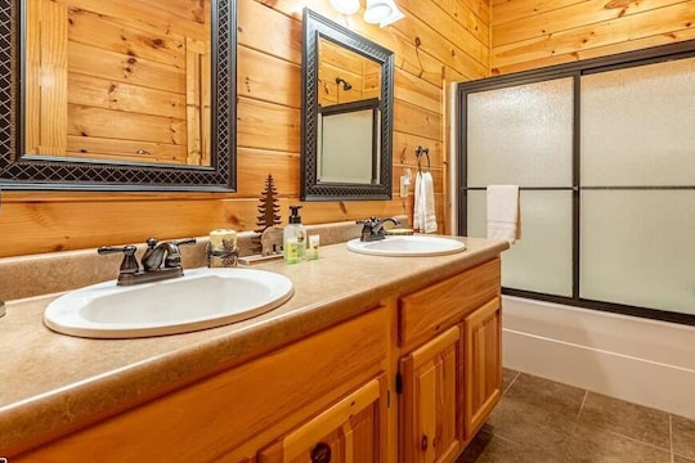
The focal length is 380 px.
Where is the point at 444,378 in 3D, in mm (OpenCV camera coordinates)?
(308, 463, 1220)

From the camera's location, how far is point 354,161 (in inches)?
66.9

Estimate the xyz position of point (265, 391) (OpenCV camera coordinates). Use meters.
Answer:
(-0.14, 0.27, 0.67)

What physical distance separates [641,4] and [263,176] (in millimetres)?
2699

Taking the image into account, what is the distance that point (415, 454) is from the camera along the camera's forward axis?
3.56 ft

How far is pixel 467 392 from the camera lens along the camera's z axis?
52.5 inches

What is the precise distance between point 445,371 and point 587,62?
6.19ft

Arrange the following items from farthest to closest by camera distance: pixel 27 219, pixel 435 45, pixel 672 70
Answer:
1. pixel 435 45
2. pixel 672 70
3. pixel 27 219

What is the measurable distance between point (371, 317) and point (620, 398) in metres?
1.80

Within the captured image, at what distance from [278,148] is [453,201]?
4.90 feet

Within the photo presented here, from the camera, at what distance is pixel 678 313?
1.83 meters

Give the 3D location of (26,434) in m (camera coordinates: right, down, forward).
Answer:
(-0.33, 0.21, 0.42)

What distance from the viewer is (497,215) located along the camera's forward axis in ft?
7.34

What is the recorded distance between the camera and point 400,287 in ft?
3.23

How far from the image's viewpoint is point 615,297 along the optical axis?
79.0 inches

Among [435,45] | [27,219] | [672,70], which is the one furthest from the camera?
[435,45]

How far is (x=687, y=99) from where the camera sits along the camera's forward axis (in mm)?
1779

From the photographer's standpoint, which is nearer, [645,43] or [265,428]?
[265,428]

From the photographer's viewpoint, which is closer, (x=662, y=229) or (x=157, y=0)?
(x=157, y=0)

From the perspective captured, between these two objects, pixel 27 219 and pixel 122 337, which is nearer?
pixel 122 337

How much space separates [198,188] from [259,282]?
0.39 m

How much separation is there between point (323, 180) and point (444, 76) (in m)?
1.35

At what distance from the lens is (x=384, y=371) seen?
0.98 metres
